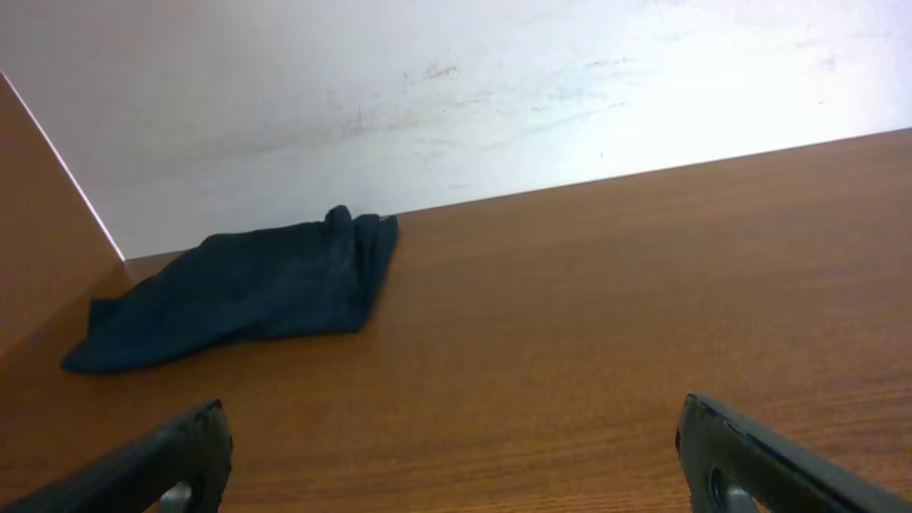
For the next grasp on the dark fabric garment at <282, 282>, shift left or shift right?
Options: left | right
-> left
How far past the fingertips, in the pointing direction, is the dark fabric garment at <282, 282>?
Options: 33.9 centimeters | 71.1 centimeters
-> 33.9 centimeters
